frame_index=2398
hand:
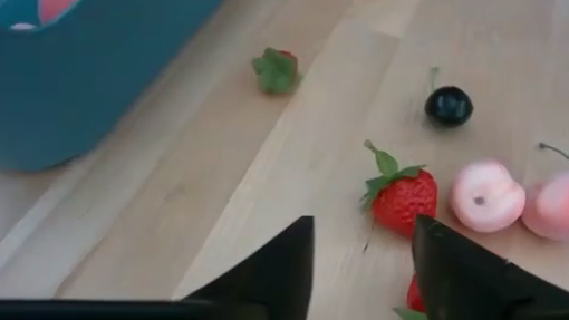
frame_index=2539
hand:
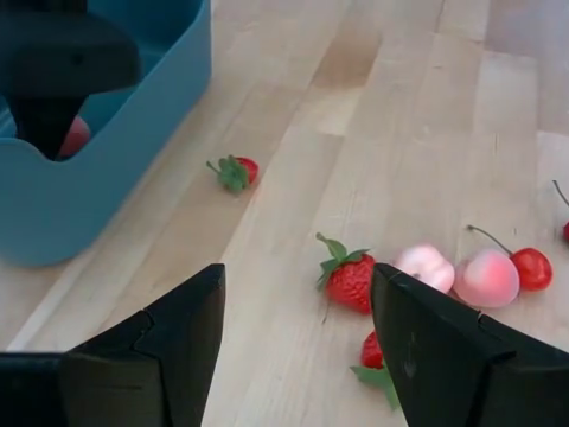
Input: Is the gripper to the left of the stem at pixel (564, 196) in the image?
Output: yes
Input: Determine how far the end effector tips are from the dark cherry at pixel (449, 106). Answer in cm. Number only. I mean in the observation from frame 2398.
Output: 11.6
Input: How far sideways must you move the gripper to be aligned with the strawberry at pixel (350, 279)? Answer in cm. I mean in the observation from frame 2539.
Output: 3.7 to the right
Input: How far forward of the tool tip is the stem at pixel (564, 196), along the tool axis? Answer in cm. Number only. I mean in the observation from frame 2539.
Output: 15.9
